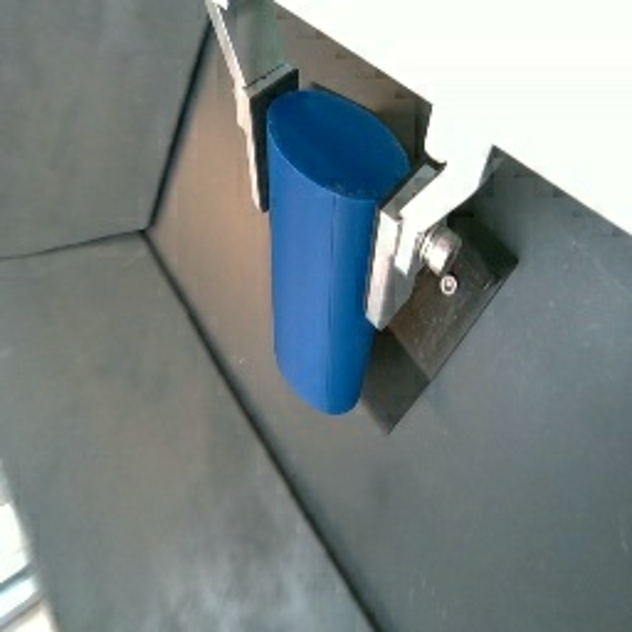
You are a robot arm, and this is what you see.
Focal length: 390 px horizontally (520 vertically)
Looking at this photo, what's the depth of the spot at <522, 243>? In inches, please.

8.7 inches

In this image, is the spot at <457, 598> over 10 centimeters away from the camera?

yes

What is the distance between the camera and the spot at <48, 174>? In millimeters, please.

389 millimeters

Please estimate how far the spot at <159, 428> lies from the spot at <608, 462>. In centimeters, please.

34.0 centimeters

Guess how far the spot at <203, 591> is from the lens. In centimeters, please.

31.7 centimeters

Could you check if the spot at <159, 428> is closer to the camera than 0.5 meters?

yes

